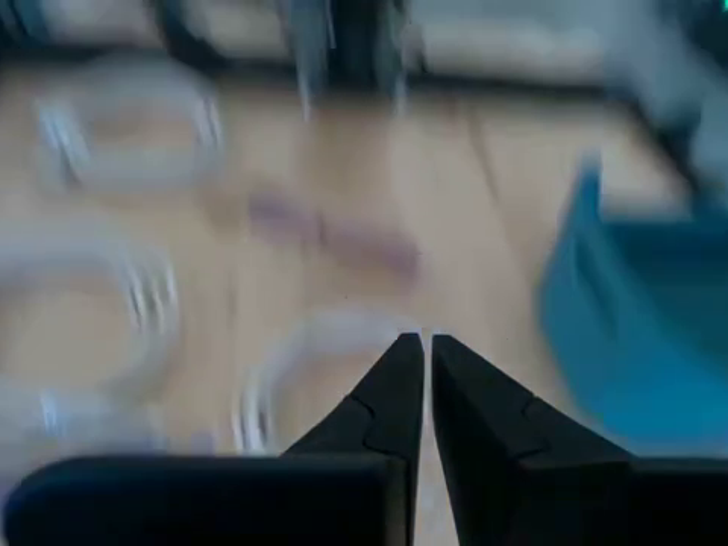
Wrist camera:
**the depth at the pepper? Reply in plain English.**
This photo doesn't show any pepper.

**Point to the bin, then give the depth in inches.**
(689, 304), 16.8in

